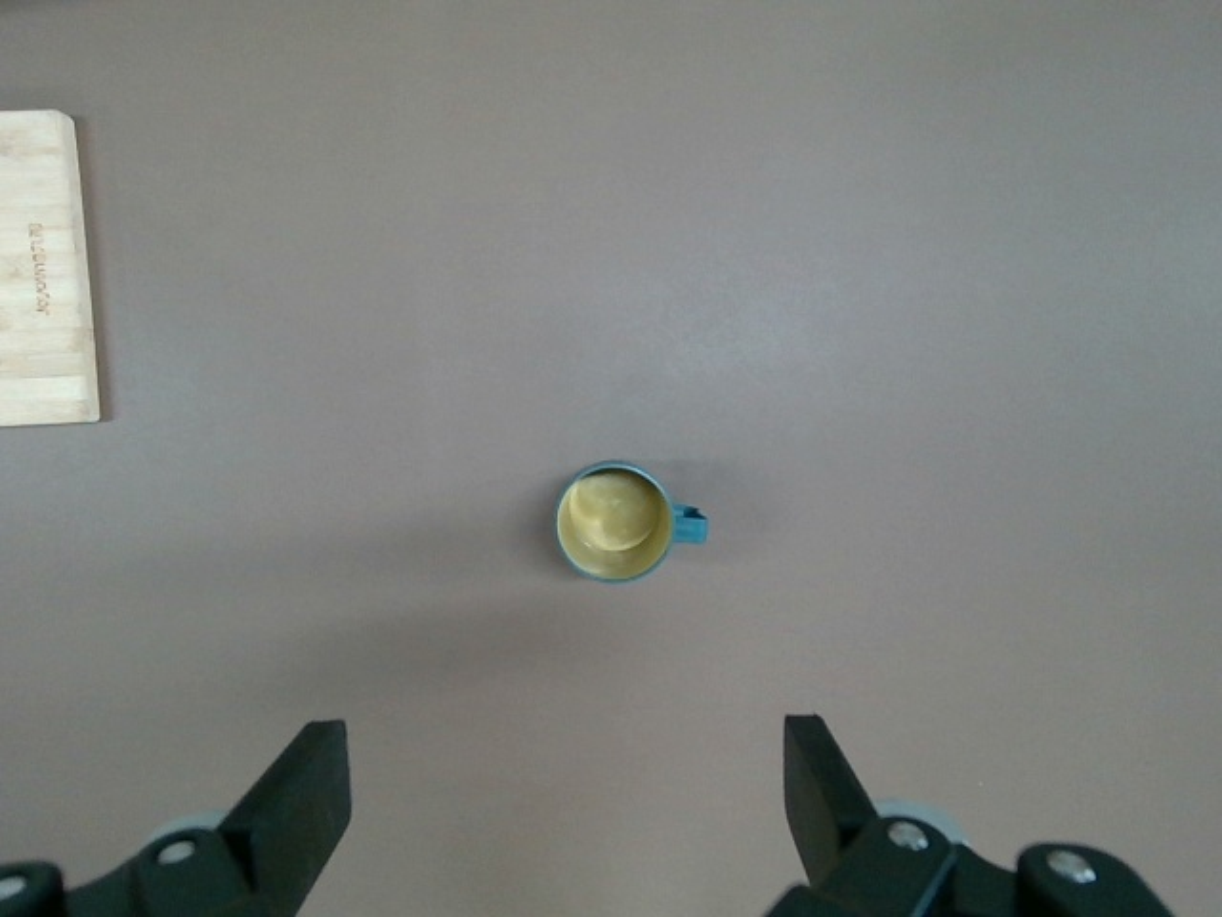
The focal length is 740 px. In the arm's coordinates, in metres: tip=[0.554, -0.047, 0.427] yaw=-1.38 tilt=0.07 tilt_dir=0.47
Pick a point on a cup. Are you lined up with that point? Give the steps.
Cup: pixel (621, 524)
Where the gripper would land: (608, 510)
Gap right in the image ≈ 0.011 m
Gap up in the image ≈ -0.011 m
Image right, in the arm's axes = (cos(yaw), sin(yaw)) = (cos(-1.38), sin(-1.38)) = (0.190, -0.982)
Image up, in the arm's axes = (-sin(yaw), cos(yaw)) = (0.982, 0.190)
Move = gap right × image right + gap up × image up = 0.011 × (0.190, -0.982) + (-0.011) × (0.982, 0.190) = (-0.009, -0.013) m
Target = tip + move = (0.554, -0.047) + (-0.009, -0.013) = (0.545, -0.060) m
Length of the move = √((-0.009)² + (-0.013)²) = 0.016 m
Lined up (within 0.02 m)? 0.016 < 0.02, so yes
